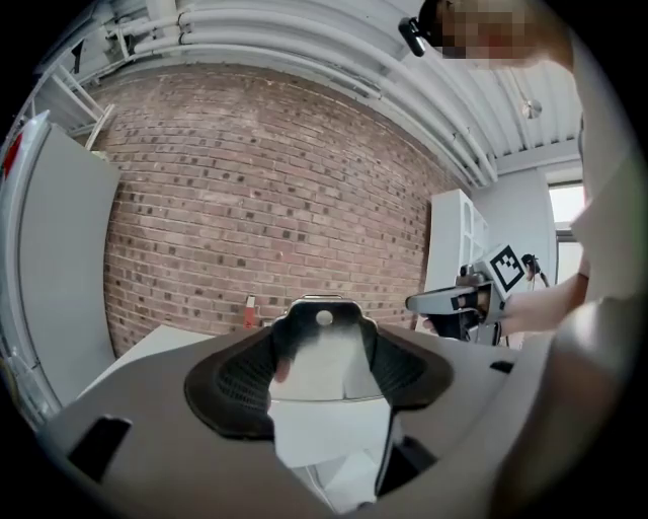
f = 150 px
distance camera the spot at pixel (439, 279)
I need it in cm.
100.2 cm.
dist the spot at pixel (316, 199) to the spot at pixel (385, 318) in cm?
95.2 cm.
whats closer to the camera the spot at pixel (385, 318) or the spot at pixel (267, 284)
The spot at pixel (267, 284).
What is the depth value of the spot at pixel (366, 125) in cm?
93.9 cm.
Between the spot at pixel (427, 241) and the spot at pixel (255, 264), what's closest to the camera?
The spot at pixel (255, 264).
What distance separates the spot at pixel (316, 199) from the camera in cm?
81.8 cm.
